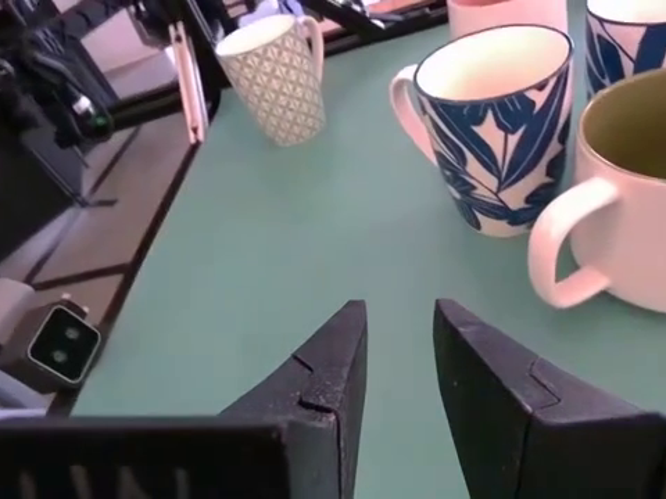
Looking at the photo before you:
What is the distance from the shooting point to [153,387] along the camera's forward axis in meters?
0.308

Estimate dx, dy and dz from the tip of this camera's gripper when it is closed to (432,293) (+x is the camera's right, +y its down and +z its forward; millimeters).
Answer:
(43, 8, 170)

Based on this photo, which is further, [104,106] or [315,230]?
[104,106]

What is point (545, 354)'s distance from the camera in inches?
8.81

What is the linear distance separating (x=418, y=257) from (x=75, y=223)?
9.329 feet

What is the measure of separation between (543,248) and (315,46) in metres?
0.376

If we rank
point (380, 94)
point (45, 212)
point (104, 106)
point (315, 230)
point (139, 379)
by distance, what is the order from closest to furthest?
point (139, 379) → point (315, 230) → point (380, 94) → point (104, 106) → point (45, 212)

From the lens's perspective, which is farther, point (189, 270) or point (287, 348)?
point (189, 270)

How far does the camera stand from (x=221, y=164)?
500 millimetres

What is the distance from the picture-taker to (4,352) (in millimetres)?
308

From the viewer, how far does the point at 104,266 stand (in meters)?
2.257

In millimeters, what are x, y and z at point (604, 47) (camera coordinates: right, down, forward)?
(151, -112, 239)

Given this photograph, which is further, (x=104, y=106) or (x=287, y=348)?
(x=104, y=106)

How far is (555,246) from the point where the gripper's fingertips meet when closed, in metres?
0.112

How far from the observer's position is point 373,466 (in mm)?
218

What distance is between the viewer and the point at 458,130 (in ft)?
0.767

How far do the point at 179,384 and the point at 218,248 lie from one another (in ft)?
0.417

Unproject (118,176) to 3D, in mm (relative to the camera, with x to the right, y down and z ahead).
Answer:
(-1349, -461, 2967)

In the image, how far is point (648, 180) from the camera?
167 mm

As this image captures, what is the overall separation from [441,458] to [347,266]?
147 mm

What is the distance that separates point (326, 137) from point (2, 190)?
9.236 ft

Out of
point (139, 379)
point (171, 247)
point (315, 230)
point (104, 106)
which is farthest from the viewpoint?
point (104, 106)

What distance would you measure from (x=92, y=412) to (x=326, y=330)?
0.290 meters

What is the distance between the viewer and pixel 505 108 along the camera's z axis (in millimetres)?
216

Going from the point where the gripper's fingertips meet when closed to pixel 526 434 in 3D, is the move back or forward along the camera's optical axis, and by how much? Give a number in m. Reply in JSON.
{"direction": "back", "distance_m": 0.048}

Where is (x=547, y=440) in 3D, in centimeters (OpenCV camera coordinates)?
(2.7, 2.4, 5.5)

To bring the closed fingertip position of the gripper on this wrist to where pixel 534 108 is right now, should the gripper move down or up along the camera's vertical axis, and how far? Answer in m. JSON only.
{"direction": "up", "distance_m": 0.088}
